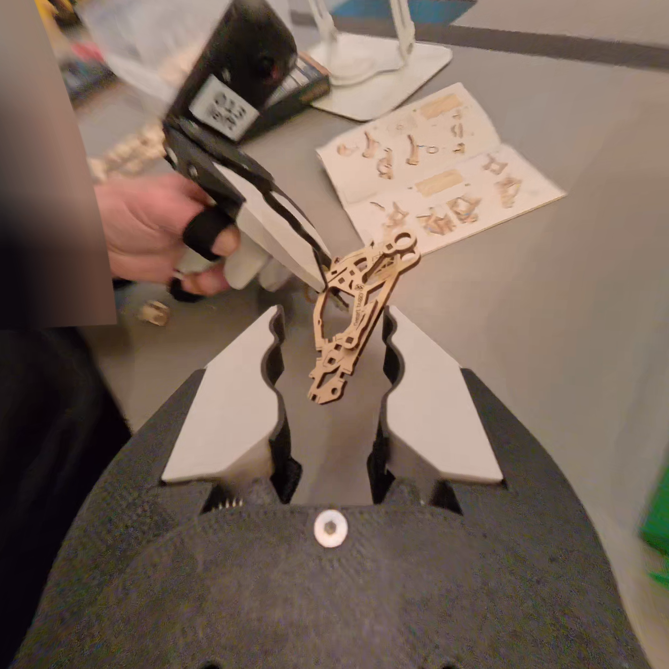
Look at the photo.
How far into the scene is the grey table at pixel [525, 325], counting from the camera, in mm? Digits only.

192

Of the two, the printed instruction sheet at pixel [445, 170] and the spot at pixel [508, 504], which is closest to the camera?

spot at pixel [508, 504]

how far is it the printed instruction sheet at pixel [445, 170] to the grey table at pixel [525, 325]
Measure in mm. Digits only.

173

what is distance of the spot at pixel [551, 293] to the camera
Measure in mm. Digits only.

198

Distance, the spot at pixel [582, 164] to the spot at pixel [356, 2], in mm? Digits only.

549

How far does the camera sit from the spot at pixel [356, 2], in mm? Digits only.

503

